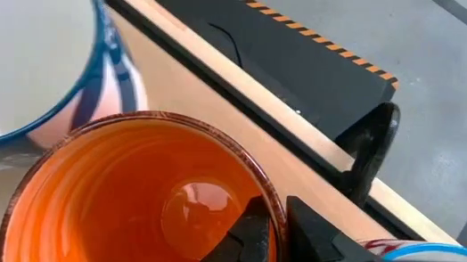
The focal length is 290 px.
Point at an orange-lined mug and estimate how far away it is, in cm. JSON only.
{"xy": [130, 200], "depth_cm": 12.8}
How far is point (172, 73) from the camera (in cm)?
21.4
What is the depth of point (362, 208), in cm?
21.0
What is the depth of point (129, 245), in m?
0.13
